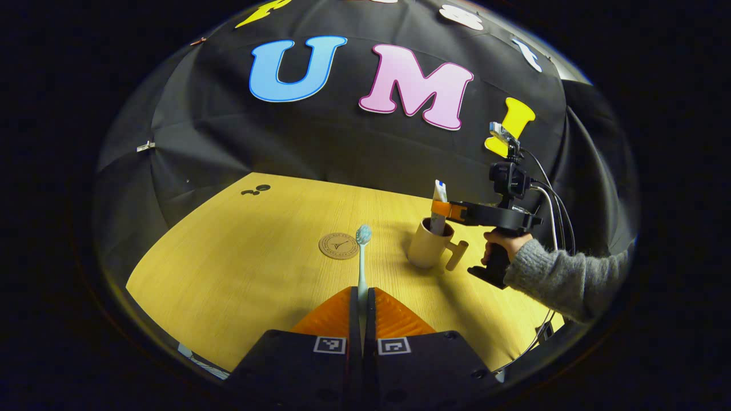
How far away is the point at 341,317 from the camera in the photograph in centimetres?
9.3

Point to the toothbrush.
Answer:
(362,257)

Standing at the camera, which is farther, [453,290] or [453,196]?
[453,196]

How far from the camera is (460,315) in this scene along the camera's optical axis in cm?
25.6

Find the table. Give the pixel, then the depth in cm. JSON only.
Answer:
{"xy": [240, 257], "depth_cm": 30.0}

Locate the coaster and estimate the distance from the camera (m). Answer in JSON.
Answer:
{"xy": [338, 246], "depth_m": 0.407}

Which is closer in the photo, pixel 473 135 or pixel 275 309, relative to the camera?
pixel 275 309

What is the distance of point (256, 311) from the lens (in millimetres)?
211

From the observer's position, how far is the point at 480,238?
53.5 centimetres

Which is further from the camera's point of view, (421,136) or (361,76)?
(421,136)

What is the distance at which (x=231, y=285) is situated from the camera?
0.773 feet

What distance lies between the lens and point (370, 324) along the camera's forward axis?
0.09 meters

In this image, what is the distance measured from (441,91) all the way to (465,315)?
70.5cm

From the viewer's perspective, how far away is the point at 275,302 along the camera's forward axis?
241 mm

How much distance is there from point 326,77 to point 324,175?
0.41m

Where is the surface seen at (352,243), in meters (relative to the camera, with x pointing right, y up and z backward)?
(-0.031, -0.090, -0.426)

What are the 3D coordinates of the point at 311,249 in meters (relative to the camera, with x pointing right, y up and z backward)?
(-0.117, -0.098, -0.380)

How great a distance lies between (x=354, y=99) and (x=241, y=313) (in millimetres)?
667

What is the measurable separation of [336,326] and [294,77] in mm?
660

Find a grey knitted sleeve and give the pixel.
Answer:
(562, 277)

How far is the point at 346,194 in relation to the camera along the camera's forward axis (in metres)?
0.66

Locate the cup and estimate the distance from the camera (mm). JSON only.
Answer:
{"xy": [426, 249], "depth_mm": 351}
